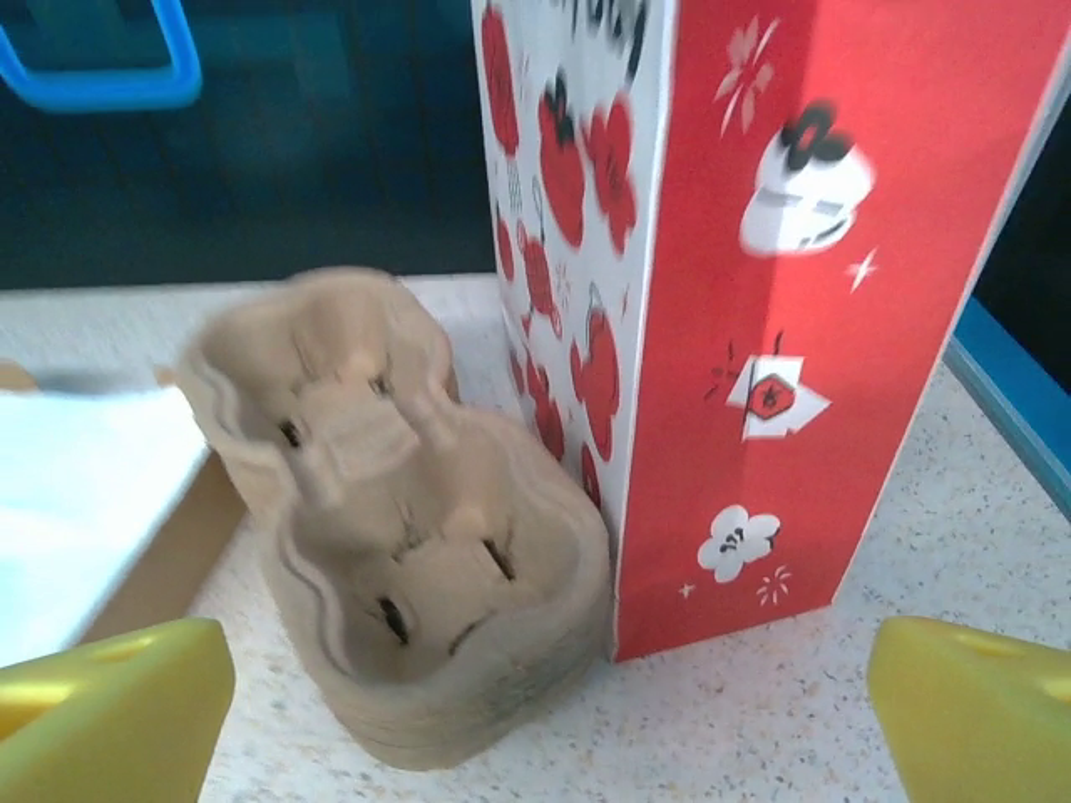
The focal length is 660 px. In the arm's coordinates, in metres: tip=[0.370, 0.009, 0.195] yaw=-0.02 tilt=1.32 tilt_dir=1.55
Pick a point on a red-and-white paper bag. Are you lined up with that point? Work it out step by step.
Red-and-white paper bag: pixel (787, 335)
Going straight down, the gripper lands: below the image
Error right in the image ≈ 0.069 m
Error up in the image ≈ 0.104 m
Image right, in the arm's axes = (cos(yaw), sin(yaw)) = (cos(-0.02), sin(-0.02)) = (1.000, -0.020)
Image up, in the arm's axes = (-sin(yaw), cos(yaw)) = (0.020, 1.000)
Move = error right × image right + error up × image up = 0.069 × (1.000, -0.020) + 0.104 × (0.020, 1.000) = (0.071, 0.103) m
Target = tip + move = (0.370, 0.009) + (0.071, 0.103) = (0.441, 0.112) m
Length of the move = √(0.071² + 0.103²) = 0.125 m
Lined up (within 0.02 m)? 0.125 ≥ 0.02, so no
